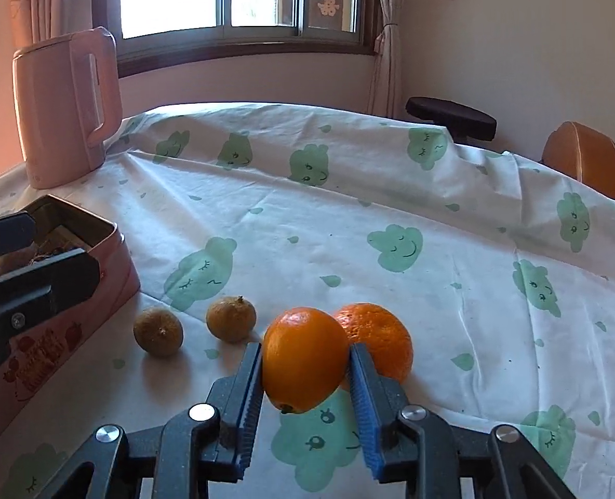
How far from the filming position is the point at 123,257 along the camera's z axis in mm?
177

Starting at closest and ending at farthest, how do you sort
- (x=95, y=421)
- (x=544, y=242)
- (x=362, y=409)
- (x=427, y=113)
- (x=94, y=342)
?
(x=362, y=409), (x=95, y=421), (x=94, y=342), (x=544, y=242), (x=427, y=113)

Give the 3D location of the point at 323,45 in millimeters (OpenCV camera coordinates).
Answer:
(93, -1171, 1552)

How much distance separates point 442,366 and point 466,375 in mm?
15

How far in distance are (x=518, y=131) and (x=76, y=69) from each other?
7.786 feet

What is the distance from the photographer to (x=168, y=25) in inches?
38.87

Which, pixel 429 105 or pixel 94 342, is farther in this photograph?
pixel 429 105

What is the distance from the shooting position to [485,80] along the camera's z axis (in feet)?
5.695

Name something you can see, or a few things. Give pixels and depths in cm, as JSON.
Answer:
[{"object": "kettle", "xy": [61, 109], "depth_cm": 29.5}, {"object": "tablecloth", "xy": [456, 244], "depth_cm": 24.8}, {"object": "held orange", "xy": [303, 358], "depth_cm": 10.2}]

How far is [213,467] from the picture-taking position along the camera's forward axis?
0.060m

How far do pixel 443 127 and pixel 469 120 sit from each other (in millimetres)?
1575

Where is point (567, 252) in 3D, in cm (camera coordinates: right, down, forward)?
(25.2, -0.2, 23.4)

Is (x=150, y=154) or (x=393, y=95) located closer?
(x=150, y=154)

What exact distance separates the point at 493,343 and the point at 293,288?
0.435 ft

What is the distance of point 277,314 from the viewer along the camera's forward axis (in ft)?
0.602

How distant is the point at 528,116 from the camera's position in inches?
65.24

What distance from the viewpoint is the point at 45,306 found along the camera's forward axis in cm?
6.7

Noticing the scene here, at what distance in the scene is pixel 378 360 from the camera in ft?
0.427
